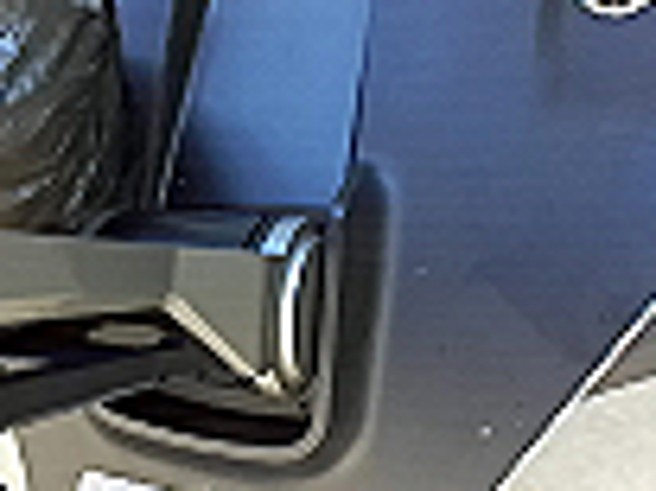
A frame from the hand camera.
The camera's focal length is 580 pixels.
In camera coordinates, the surface at column 550, row 219 has a depth of 39.0 centimeters.
Relative to the camera, the surface at column 461, row 366 sits at a depth of 38.7 centimeters.
Measured from the camera, the surface at column 442, row 207 is 40.9 centimeters away.
The vector from the surface at column 296, row 290 to the surface at column 461, row 366 has a length of 12.5 centimeters.
From where the picture was taken, the surface at column 85, row 137 is about 38.7 centimeters away.
Relative to the camera, the surface at column 296, row 290 sits at a depth of 35.9 centimeters.
